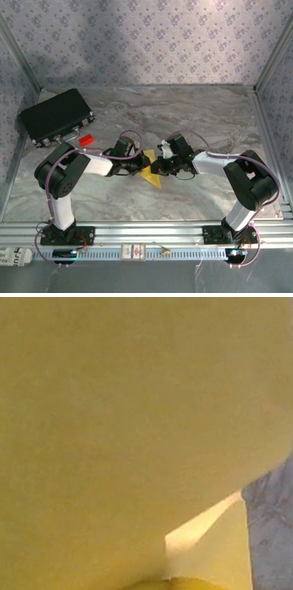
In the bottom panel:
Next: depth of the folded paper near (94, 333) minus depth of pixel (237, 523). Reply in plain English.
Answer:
Looks like -1.7 inches.
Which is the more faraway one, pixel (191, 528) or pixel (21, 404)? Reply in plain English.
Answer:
Pixel (191, 528) is farther.
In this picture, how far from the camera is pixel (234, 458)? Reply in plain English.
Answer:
It's roughly 4.0 inches from the lens.
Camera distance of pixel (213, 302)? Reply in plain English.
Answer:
It's 3.4 inches away.
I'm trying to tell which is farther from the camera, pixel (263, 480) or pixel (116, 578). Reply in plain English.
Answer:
That would be pixel (263, 480).
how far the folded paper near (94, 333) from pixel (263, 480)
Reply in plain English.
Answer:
I'd say 2.4 inches.
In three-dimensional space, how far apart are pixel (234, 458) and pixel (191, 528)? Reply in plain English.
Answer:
Straight line: 0.6 inches.
